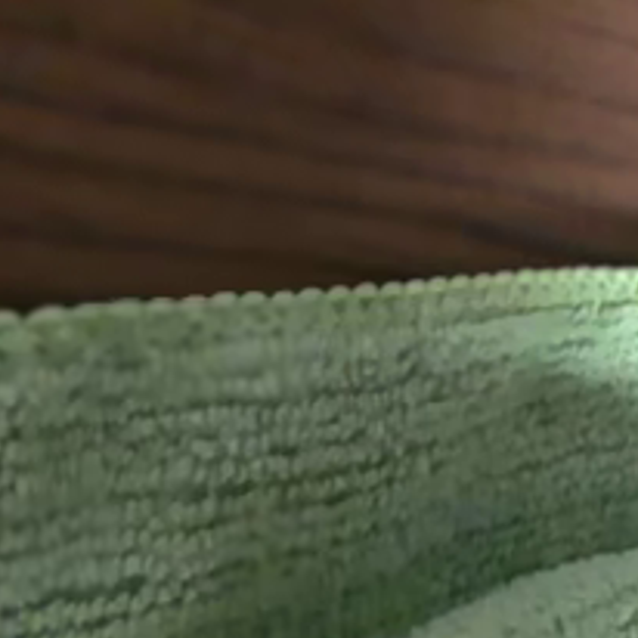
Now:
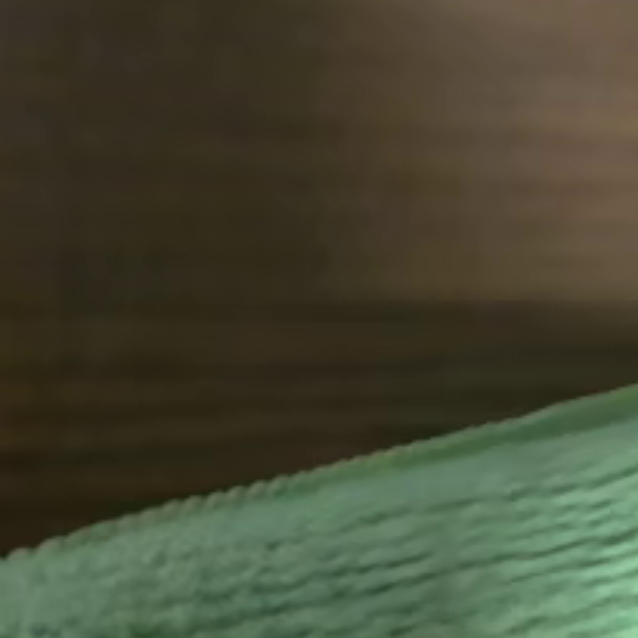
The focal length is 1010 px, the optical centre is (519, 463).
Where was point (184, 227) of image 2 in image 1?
out of view
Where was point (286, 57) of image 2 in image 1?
out of view
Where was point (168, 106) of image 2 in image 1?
out of view
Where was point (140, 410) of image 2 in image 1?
[162, 129]
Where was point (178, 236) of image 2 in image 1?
out of view
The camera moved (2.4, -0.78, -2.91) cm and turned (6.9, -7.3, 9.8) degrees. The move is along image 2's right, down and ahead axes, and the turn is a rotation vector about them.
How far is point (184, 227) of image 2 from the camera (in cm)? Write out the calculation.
Match in image 1: out of view, so can't triangulate
Depth ≈ 13.4 cm
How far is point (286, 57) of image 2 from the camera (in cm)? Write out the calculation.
Match in image 1: out of view, so can't triangulate
Depth ≈ 14.1 cm
